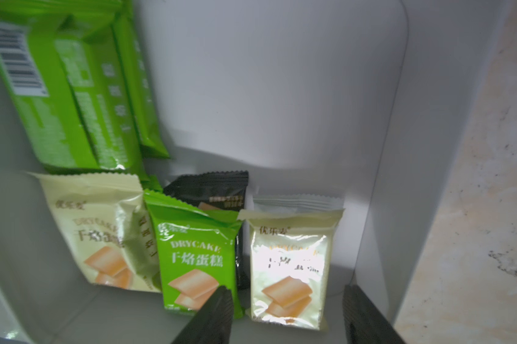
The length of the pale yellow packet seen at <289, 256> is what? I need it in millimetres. Roughly 63 mm.
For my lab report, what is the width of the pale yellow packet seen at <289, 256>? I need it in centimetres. Roughly 4.1 cm.
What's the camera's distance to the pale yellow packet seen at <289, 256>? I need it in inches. Roughly 4.2 in.
